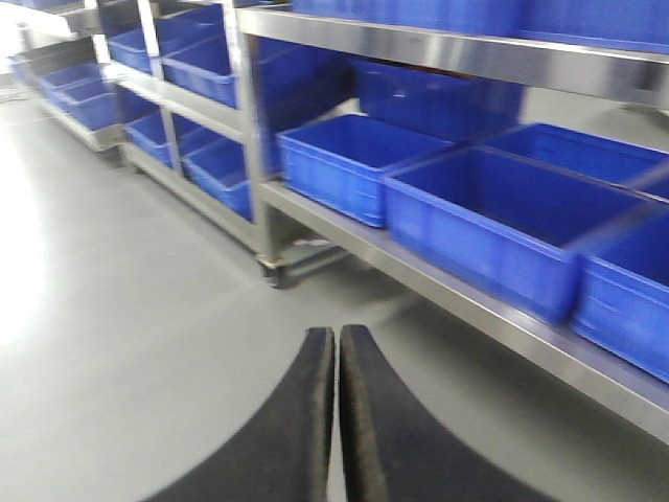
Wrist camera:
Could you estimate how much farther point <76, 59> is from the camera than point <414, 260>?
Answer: 2.17m
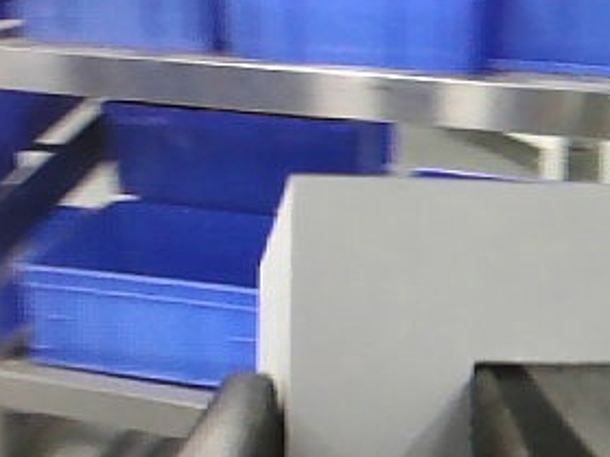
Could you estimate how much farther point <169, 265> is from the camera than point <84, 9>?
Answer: 0.35m
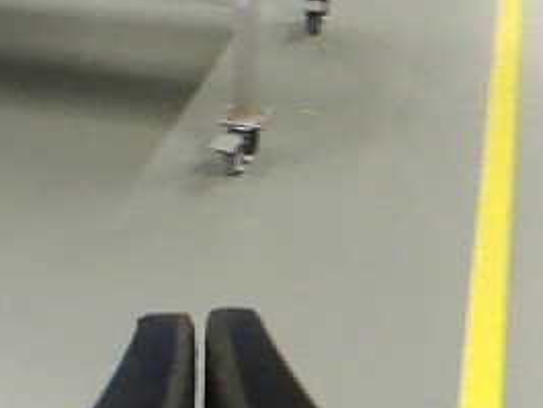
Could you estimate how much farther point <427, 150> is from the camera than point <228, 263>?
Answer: 0.34m
